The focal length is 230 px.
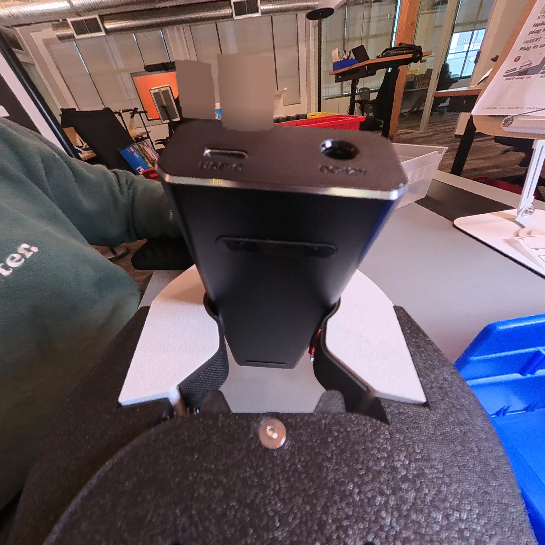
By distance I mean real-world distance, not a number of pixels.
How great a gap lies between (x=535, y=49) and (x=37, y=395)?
2.163 feet

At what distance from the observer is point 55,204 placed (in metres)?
0.305

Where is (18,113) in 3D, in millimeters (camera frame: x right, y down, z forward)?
(-599, -375, 538)

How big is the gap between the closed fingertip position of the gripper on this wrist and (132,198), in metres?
0.397

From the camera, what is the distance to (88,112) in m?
1.029

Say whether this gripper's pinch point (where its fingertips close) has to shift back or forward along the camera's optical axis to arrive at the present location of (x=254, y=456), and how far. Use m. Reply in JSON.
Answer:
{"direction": "back", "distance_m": 0.098}

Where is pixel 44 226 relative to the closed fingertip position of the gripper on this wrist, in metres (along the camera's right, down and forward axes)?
(-0.267, -0.045, 0.124)

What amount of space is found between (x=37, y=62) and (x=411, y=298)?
8159 millimetres

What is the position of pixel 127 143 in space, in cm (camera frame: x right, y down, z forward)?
(-72.5, -64.6, 114.5)

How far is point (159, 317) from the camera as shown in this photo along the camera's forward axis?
84 millimetres

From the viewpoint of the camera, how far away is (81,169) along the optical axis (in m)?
0.359

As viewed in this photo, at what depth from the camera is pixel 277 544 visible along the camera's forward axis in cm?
3.6

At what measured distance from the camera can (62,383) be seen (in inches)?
8.02

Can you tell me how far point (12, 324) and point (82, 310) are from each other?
0.207 feet

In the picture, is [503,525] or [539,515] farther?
[539,515]

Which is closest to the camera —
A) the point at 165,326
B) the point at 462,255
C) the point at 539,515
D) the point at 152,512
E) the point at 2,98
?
the point at 152,512

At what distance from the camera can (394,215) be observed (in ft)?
1.555

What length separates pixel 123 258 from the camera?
2.044 metres

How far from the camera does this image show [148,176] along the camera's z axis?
1.022 m

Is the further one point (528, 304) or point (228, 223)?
point (528, 304)

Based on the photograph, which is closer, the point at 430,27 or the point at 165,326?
the point at 165,326

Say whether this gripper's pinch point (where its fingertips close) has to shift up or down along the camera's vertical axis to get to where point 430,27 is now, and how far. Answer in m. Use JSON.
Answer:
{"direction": "up", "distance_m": 4.730}

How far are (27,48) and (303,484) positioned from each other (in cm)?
818.2

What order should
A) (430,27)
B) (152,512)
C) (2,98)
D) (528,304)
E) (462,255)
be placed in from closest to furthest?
(152,512) < (528,304) < (462,255) < (2,98) < (430,27)

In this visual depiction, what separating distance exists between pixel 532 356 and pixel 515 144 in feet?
8.589

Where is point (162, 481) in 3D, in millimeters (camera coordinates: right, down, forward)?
(-21, 39, 43)
